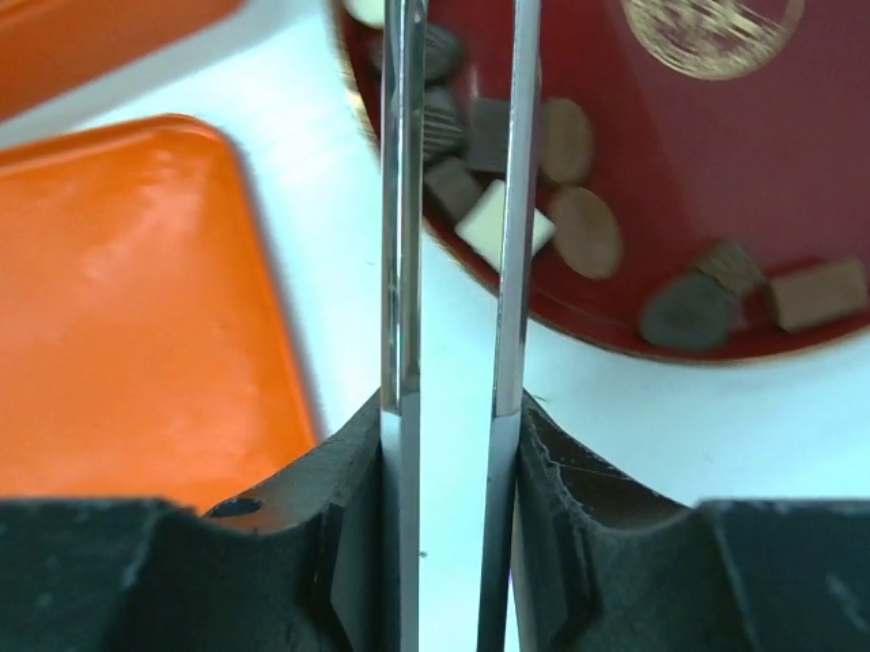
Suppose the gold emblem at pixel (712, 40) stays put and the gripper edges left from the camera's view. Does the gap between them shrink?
no
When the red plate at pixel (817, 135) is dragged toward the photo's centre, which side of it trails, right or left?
right
